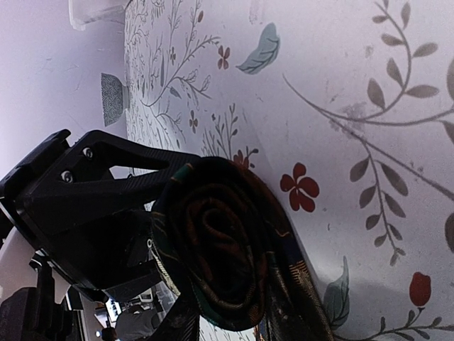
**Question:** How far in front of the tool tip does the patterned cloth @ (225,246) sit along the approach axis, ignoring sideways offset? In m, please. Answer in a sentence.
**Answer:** The forward offset of the patterned cloth @ (225,246) from the gripper's fingertips along the gripper's axis is 0.007 metres.

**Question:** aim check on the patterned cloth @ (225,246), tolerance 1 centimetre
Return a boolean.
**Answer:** False

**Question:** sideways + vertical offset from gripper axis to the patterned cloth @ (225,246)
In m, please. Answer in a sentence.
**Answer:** The alignment correction needed for the patterned cloth @ (225,246) in the gripper frame is 0.002 metres left and 0.021 metres up.

